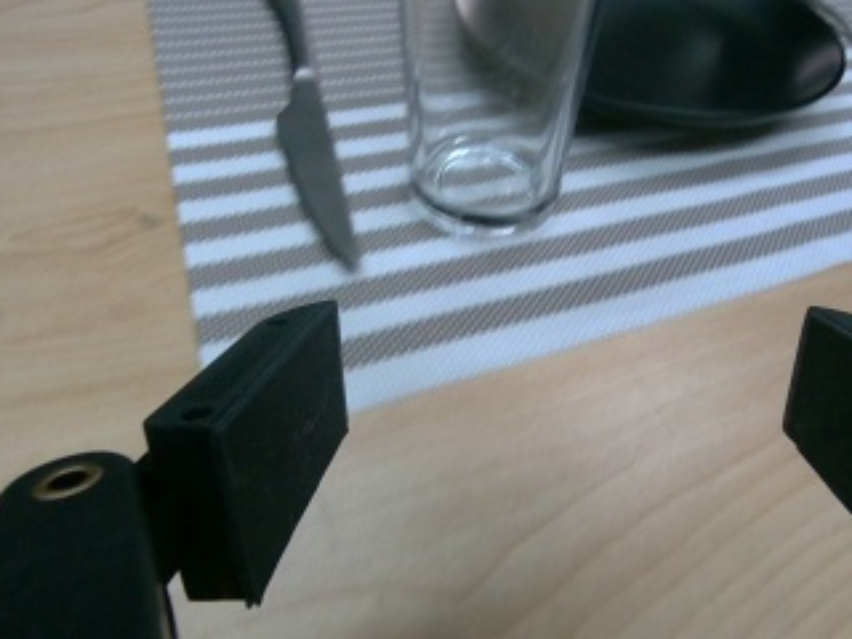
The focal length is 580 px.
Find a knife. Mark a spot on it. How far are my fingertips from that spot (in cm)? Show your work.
Where the fingertips would meet: at (563, 358), depth ≈ 11.4 cm
Knife: at (312, 150), depth ≈ 22.9 cm
Forward = object depth − fingertip depth = 22.9 − 11.4 = 11.5 cm
Right of the fingertips ≈ -9.0 cm
Down from the fingertips ≈ -7.5 cm
Straight-line distance = √(forward² + right² + down²) = √(11.5² + (-9.0)² + (-7.5)²) = 16.4 cm
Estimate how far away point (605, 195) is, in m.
0.237
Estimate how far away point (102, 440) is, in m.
0.151
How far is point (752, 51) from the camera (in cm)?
31.5
